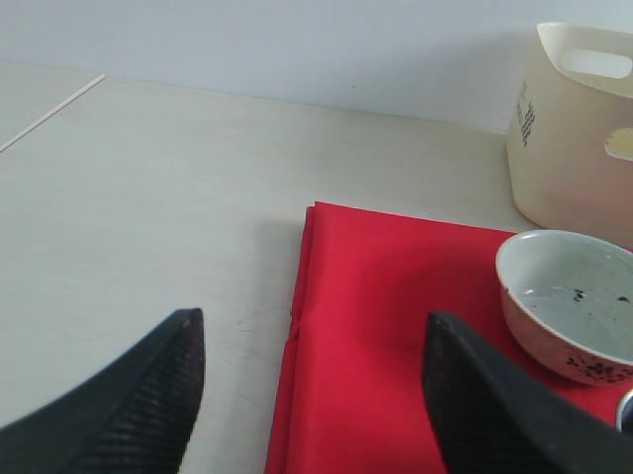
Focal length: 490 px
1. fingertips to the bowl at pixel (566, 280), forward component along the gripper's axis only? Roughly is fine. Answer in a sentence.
Along the gripper's pointing direction, the bowl lies ahead of the fingertips by 23 cm.
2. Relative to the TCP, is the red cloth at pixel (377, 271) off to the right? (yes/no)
yes
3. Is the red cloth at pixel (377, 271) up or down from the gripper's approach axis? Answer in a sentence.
In the gripper frame, the vertical direction toward the red cloth at pixel (377, 271) is down.
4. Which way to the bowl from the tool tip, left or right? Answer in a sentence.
The bowl lies to the gripper's right.
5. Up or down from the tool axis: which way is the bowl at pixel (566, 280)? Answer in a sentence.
In the gripper's frame, pointing straight at the bowl at pixel (566, 280) requires the gripper to move down.
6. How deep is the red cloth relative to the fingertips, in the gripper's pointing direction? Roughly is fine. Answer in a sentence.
Projected onto the approach axis, the distance from the fingertips to the red cloth comes to 24 cm.
